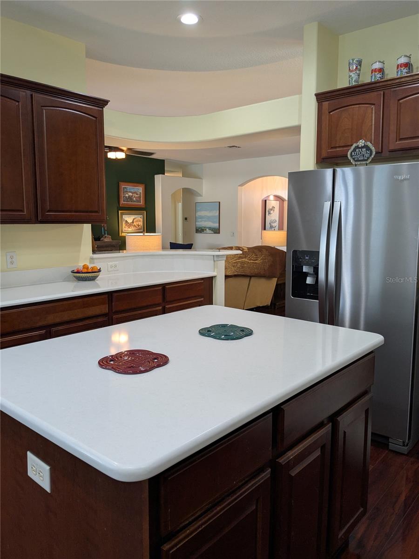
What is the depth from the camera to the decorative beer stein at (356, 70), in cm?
313.8
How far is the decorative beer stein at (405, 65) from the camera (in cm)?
291.9
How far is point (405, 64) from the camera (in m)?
2.874
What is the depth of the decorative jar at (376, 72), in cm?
303.5
